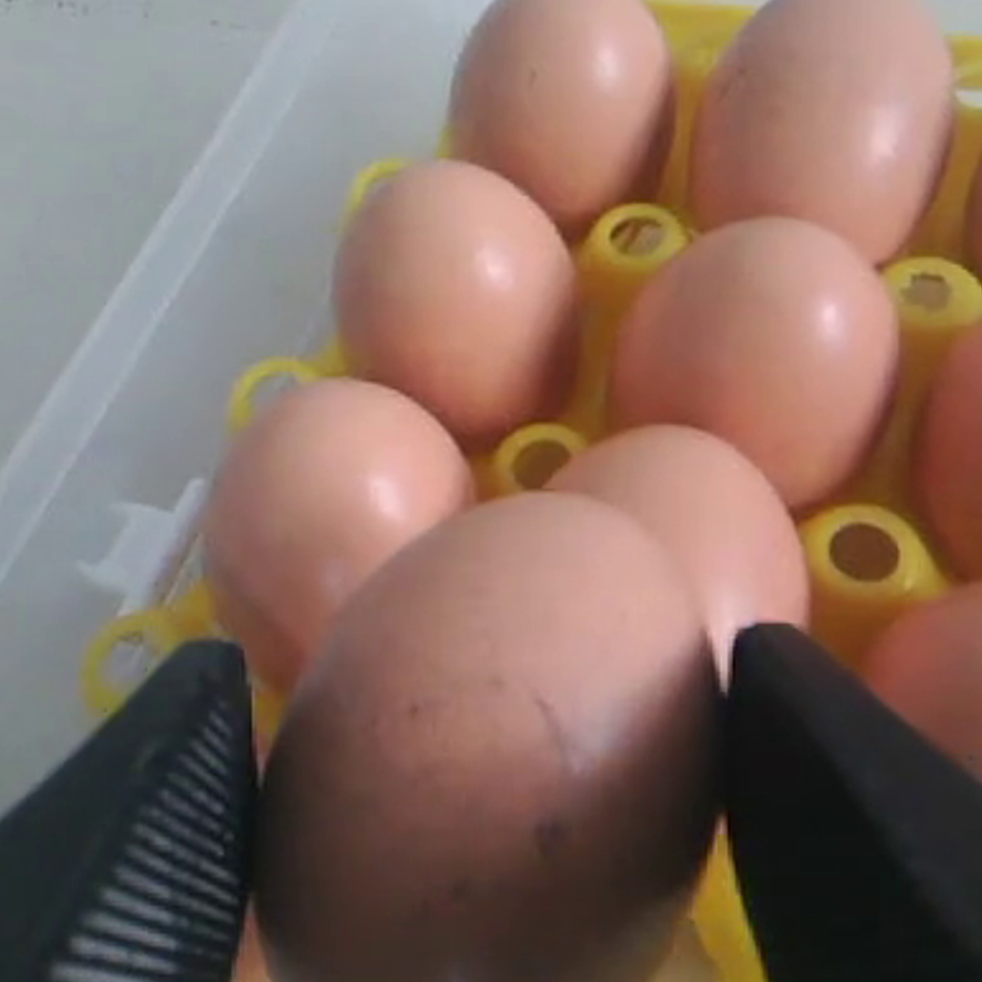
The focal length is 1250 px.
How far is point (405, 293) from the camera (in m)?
0.182
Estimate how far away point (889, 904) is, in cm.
7.9
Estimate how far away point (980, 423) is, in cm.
15.3
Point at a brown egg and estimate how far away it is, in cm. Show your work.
Position in the image: (487, 807)
Endpoints: (268, 765), (716, 765)
Size in the image = 716 - 268 = 448 px
Real size ~ 3.9 cm
Depth = focal length * real size / size in the image = 1250 * 3.9 / 448 = 10.9 cm
